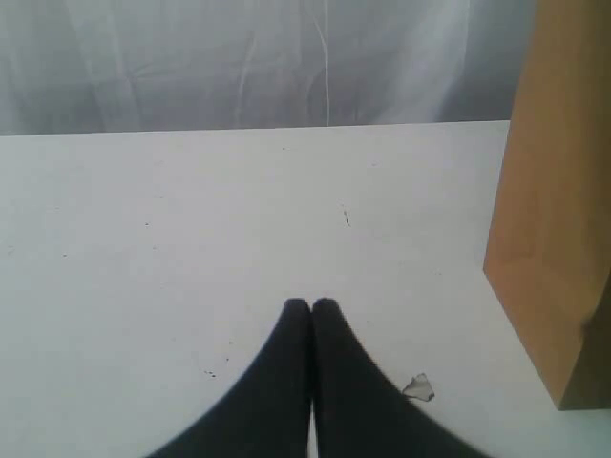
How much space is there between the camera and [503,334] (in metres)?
0.363

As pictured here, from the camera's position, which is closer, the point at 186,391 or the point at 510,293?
the point at 186,391

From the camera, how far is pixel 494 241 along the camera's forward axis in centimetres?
38.9

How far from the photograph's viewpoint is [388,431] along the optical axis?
0.211ft

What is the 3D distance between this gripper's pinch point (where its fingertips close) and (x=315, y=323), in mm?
21

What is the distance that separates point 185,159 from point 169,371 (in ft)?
1.220

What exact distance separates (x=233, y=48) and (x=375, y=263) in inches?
19.29

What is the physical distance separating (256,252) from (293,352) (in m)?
0.372

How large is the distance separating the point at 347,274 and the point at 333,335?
13.23 inches

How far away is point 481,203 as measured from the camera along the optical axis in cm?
53.5

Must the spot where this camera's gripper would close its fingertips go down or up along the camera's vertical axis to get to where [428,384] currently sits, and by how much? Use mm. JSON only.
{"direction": "down", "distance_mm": 89}

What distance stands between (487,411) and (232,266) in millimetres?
240

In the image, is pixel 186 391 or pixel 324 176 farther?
pixel 324 176

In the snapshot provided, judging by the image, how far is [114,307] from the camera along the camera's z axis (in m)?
0.390

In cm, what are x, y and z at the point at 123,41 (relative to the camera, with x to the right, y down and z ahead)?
(-28.8, -26.6, 75.8)

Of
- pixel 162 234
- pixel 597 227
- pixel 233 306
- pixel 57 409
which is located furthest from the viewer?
pixel 162 234

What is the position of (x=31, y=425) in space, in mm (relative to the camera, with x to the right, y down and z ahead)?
(-171, 136, 297)

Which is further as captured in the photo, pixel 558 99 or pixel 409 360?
pixel 409 360

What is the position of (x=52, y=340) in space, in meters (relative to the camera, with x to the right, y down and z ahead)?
(-0.191, 0.100, 0.360)

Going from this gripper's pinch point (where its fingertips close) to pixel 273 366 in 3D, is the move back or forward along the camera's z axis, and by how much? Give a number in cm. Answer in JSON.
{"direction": "back", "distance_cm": 3.6}

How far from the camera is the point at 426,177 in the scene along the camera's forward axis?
594 millimetres

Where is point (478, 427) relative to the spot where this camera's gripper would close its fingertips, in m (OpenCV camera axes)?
(0.107, 0.105, 0.176)

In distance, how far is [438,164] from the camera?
62.7 centimetres

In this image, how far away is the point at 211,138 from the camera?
0.716 meters

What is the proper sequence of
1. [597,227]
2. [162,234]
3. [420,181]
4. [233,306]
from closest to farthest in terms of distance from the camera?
[597,227] < [233,306] < [162,234] < [420,181]

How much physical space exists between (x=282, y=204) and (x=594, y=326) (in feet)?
1.111

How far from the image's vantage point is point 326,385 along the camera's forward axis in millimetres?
79
